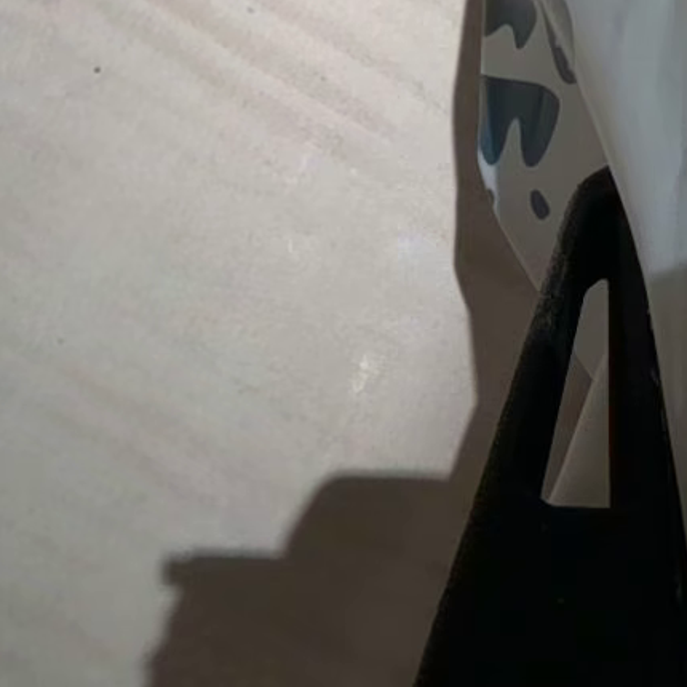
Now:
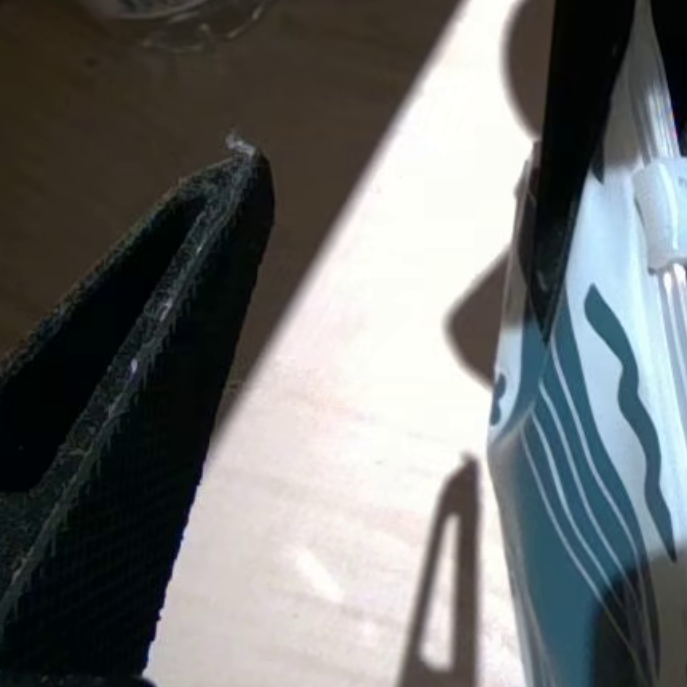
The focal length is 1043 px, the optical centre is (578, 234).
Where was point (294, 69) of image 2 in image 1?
out of view
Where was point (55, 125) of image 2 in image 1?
out of view
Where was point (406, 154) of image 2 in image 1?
out of view
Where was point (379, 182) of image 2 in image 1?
out of view
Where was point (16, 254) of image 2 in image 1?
out of view
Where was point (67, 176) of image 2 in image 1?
out of view
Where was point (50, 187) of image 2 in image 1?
out of view
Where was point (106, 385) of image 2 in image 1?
on the gripper
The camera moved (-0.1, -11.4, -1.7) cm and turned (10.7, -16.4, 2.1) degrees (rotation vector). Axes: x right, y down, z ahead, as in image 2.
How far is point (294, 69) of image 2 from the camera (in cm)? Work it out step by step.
In image 1: out of view, so can't triangulate
Depth by eye ≈ 32.2 cm
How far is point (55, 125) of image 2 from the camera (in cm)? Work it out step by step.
In image 1: out of view, so can't triangulate
Depth by eye ≈ 32.2 cm
